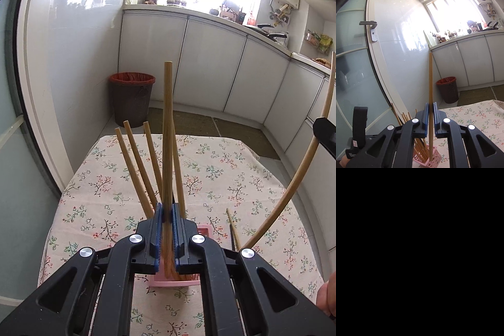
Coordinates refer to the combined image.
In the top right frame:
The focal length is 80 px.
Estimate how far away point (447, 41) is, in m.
0.933
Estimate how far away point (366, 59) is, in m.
0.292
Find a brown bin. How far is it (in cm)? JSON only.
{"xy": [448, 89], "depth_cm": 93.4}
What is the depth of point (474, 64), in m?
0.914
